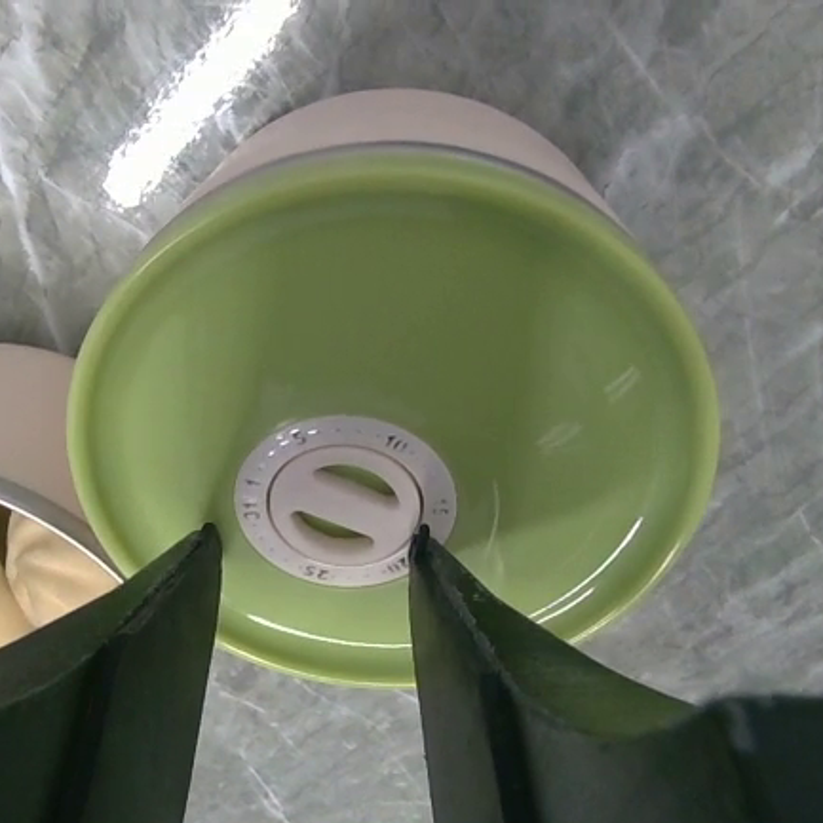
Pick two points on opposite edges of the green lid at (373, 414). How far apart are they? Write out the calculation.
Real size: about 10.6 cm
Edge pixels: (81, 495), (690, 328)
Size in the image = sqrt((690 - 81)^2 + (495 - 328)^2) = 631 px
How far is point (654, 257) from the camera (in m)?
0.180
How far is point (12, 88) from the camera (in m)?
0.169
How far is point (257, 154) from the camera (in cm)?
12.2
